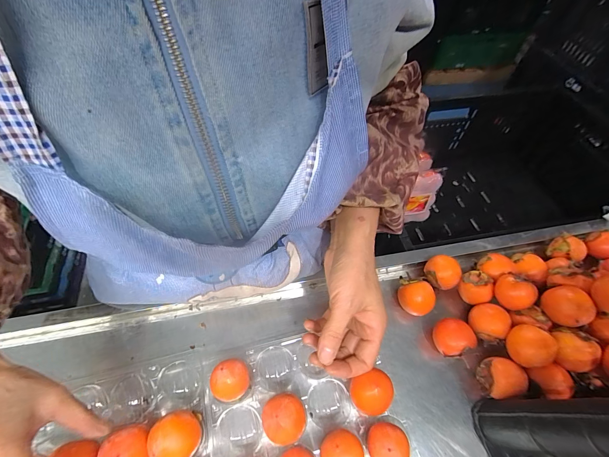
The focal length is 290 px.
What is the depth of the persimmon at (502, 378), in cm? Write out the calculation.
Endpoints: (476, 377), (528, 377)
Actual size ~ 5.9 cm
Size in pixels = 528 - 476 = 52 px
Distance from the camera = focal length * actual size / size in pixels = 290 * 5.9 / 52 = 32.9 cm
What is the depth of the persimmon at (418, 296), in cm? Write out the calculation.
Endpoints: (397, 298), (435, 298)
Actual size ~ 5.1 cm
Size in pixels = 435 - 397 = 38 px
Distance from the camera = focal length * actual size / size in pixels = 290 * 5.1 / 38 = 38.9 cm
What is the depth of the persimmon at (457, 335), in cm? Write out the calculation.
Endpoints: (431, 337), (476, 337)
Actual size ~ 5.5 cm
Size in pixels = 476 - 431 = 45 px
Distance from the camera = focal length * actual size / size in pixels = 290 * 5.5 / 45 = 35.4 cm
